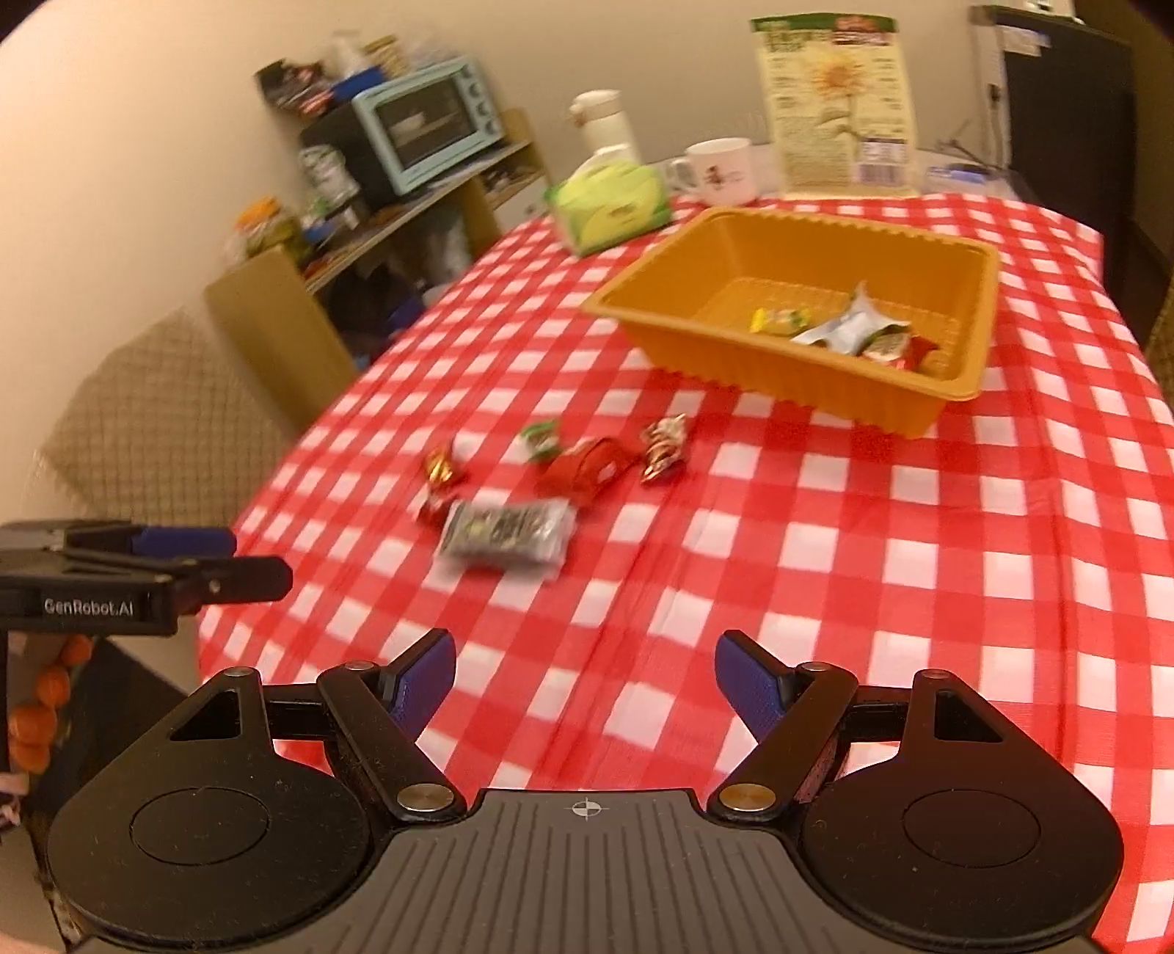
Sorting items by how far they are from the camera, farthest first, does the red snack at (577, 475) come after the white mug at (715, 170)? yes
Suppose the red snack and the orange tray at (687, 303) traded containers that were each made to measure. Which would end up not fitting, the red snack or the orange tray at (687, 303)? the orange tray
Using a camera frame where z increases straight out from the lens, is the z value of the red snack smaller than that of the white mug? yes
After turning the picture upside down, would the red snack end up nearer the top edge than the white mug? yes
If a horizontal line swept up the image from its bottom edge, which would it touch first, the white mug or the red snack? the red snack
